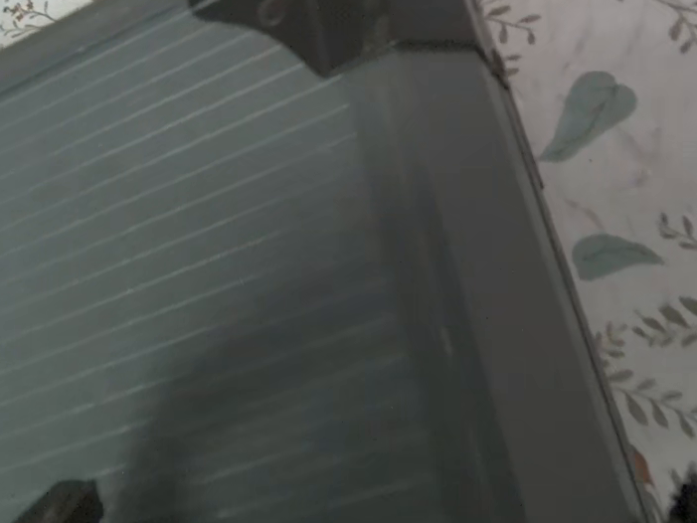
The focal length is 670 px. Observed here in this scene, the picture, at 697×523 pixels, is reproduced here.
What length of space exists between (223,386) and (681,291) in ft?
0.41

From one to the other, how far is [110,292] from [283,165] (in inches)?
1.50

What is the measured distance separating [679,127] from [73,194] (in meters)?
0.15

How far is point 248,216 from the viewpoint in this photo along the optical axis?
0.350 feet

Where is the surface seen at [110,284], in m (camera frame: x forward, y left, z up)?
(0.118, 0.040, -0.003)

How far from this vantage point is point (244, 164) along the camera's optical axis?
4.19 inches

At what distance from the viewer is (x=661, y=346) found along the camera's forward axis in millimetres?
174

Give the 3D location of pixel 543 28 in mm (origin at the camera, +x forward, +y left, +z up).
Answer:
(198, -62, 69)

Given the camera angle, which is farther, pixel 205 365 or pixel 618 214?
pixel 618 214

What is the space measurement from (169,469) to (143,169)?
0.148ft

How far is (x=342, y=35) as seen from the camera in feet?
0.32

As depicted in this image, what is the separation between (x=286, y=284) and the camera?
10.4cm

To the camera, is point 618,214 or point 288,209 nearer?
point 288,209

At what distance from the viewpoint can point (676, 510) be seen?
0.17m

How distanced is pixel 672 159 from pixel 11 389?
0.17 metres

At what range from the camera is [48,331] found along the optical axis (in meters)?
0.12

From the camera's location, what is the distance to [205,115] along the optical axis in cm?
11.0

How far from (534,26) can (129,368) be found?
0.15 metres

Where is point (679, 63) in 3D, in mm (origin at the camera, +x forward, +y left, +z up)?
(181, -96, 54)

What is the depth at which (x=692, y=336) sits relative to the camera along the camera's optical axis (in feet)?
0.56
